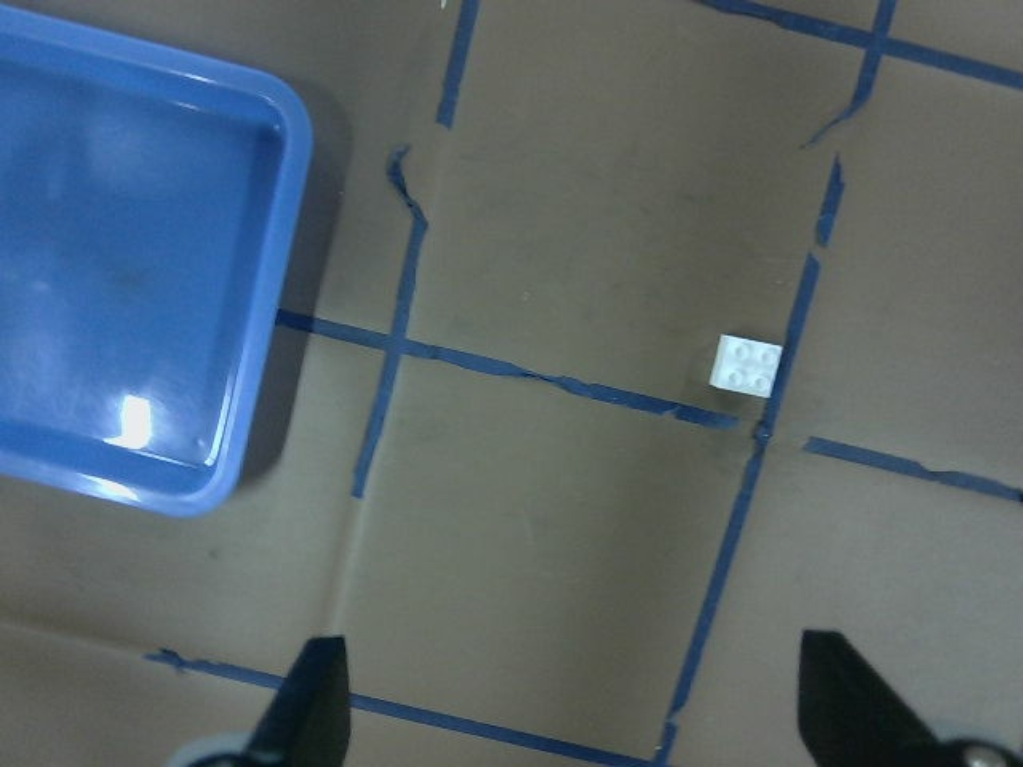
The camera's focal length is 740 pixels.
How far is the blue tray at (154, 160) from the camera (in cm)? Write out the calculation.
True size ≈ 26.4 cm
Opposite edges: (65, 487), (163, 46)
Size in pixels = √((163 - 65)² + (487 - 46)²) = 452 px
Distance from the camera = focal length · true size / size in pixels = 740 · 26.4 / 452 = 43.2 cm
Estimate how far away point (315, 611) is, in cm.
48.3
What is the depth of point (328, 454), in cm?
46.8
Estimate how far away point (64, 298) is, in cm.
45.4
